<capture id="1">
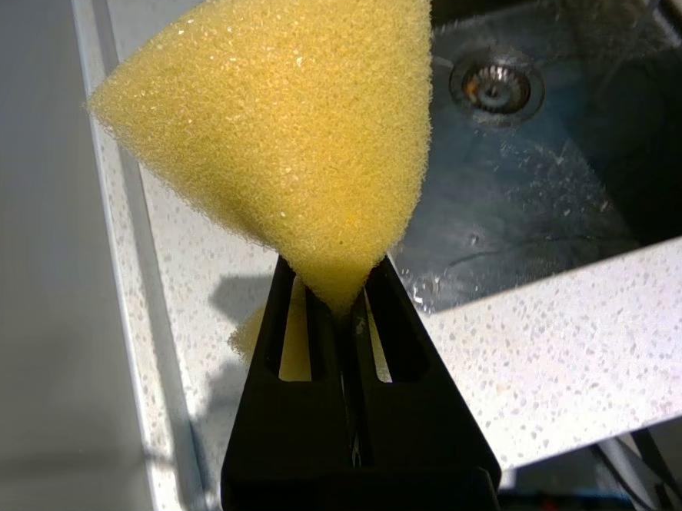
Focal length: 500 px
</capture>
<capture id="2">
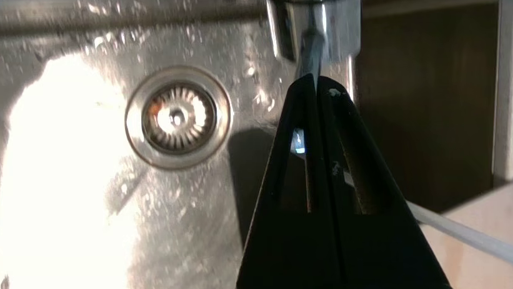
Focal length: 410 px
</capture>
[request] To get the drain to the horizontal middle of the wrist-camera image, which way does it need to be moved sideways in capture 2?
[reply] right
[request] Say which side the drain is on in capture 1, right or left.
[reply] right
